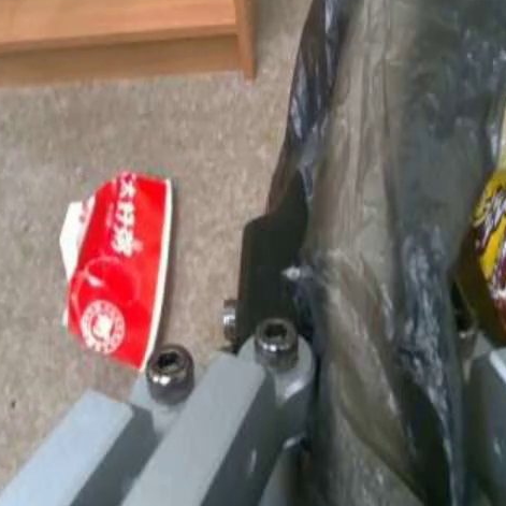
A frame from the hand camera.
Measure the width of the red-and-white wrapper at <116, 235> from the image. around 10.0 centimetres
Guess how far the red-and-white wrapper at <116, 235> is from the lens. around 54.5 centimetres
